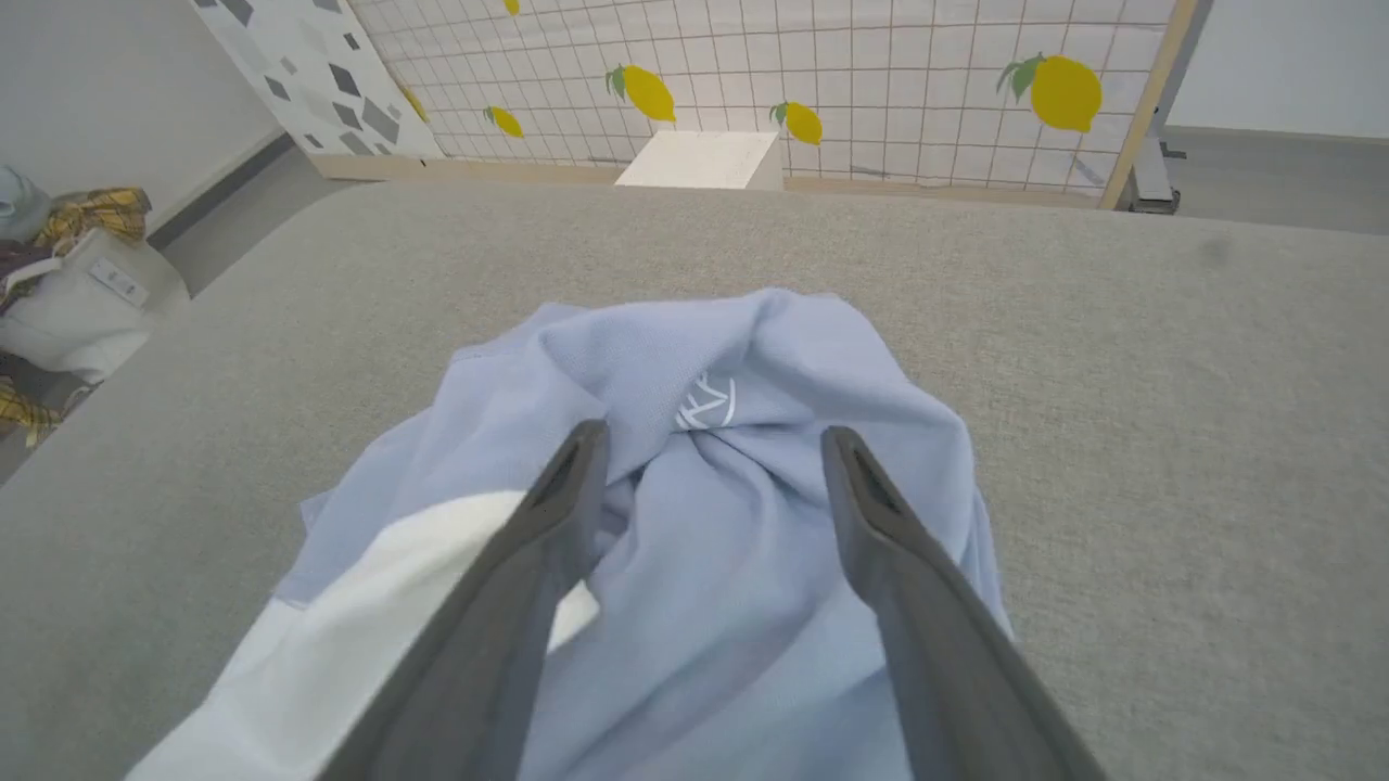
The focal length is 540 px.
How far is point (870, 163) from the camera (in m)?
0.811
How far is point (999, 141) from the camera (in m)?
0.713
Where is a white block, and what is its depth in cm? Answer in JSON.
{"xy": [711, 161], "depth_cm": 82.3}
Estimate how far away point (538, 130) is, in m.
1.026
